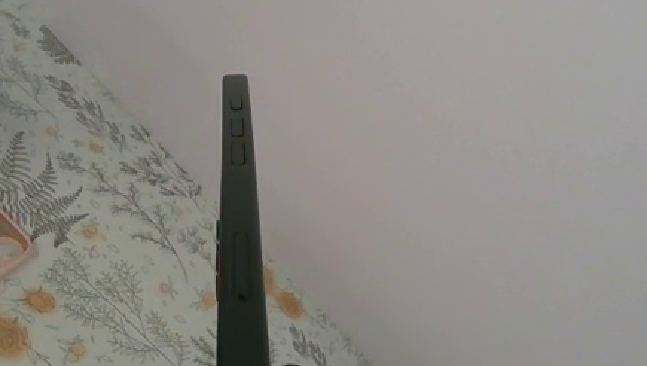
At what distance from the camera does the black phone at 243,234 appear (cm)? 11.6 cm
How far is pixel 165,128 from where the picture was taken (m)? 0.621 m
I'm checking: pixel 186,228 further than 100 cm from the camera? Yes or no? no
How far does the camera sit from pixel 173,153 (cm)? 62.8 cm
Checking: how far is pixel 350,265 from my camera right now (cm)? 59.3 cm
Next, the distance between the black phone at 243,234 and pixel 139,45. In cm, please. 52.7 cm
